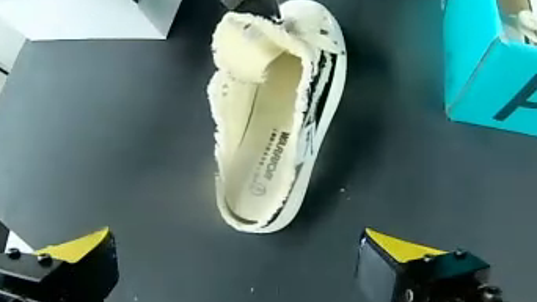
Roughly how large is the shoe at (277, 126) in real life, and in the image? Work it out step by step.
True size ≈ 19.3 cm
Endpoints: (277, 22), (277, 230)
Size in the image = 230 - 22 = 208 px
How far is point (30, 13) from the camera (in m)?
0.473
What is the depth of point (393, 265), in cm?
8.2
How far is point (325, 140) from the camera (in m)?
0.342
